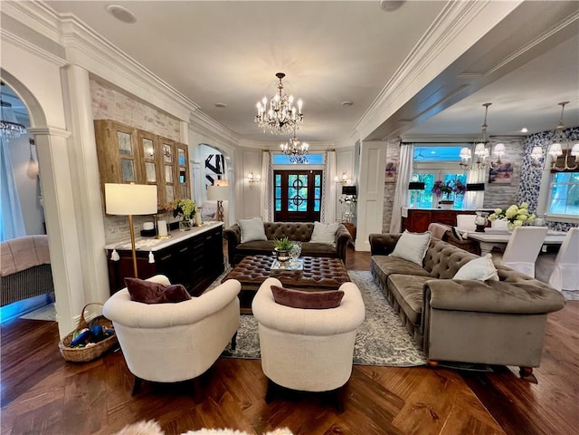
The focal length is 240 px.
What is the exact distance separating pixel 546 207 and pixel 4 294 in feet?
34.7

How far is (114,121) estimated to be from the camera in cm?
267

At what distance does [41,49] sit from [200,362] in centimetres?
295

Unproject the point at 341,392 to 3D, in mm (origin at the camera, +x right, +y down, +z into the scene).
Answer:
(388, 1305, 1801)

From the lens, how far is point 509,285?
1.98 meters

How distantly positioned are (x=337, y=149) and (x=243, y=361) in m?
6.75

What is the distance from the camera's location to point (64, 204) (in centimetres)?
235

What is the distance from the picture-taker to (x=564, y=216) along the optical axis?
5.80m

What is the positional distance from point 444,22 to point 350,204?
5.08 m

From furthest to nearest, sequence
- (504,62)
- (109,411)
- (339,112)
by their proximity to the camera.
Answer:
(339,112)
(504,62)
(109,411)

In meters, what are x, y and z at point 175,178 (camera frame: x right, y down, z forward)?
(-1.79, -0.62, 3.81)

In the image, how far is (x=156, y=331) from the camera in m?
1.62

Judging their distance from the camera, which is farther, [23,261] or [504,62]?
[23,261]

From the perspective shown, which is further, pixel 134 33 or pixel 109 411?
pixel 134 33

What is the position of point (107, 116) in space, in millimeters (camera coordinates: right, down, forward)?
(-2101, -1162, 2783)

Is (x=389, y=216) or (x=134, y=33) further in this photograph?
(x=389, y=216)

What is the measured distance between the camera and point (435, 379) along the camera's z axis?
201 cm

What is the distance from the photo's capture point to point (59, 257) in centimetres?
238

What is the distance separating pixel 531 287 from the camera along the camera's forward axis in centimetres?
194

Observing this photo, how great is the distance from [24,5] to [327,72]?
2.86m

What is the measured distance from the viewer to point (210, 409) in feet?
5.64

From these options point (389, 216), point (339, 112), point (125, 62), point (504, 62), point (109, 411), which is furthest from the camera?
point (389, 216)

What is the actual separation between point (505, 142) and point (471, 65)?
21.0 ft
